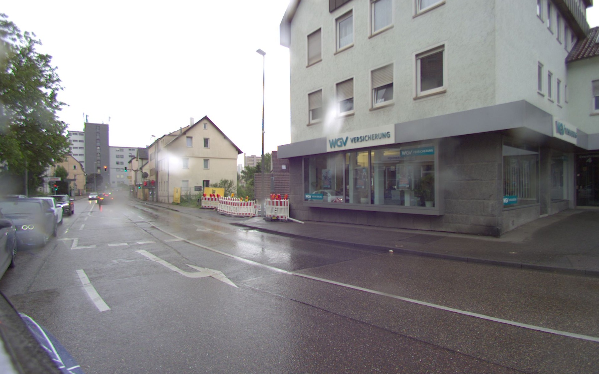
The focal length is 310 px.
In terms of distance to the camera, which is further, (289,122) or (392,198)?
(289,122)

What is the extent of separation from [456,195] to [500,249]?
2.44 meters

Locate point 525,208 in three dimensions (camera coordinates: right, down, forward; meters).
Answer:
(7.49, 0.73, 10.11)

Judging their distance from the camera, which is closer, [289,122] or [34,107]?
[289,122]

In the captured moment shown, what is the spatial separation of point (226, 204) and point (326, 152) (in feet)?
38.7

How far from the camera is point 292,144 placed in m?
15.1

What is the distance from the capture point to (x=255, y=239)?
19.7 m

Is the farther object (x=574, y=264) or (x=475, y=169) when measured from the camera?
(x=574, y=264)

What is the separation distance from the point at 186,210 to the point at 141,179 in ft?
136

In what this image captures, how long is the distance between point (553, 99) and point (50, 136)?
34.0 meters

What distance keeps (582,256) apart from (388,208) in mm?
5348

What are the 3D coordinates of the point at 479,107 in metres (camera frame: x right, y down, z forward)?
(5.10, -2.12, 8.61)

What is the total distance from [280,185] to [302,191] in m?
23.0

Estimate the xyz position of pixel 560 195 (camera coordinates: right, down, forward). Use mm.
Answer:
(12472, 429, 14593)

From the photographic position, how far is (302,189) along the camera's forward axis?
50.8 feet

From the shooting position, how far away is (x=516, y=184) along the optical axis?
1303cm

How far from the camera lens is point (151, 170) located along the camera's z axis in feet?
178

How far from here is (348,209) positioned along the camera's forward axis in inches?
494

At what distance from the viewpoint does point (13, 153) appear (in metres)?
19.7

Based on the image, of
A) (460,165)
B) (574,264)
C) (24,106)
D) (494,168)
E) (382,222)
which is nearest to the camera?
(494,168)

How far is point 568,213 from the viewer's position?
12.8 metres

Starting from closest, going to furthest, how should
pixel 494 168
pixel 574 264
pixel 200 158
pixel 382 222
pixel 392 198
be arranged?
pixel 494 168, pixel 382 222, pixel 392 198, pixel 574 264, pixel 200 158

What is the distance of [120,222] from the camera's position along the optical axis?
59.0 feet
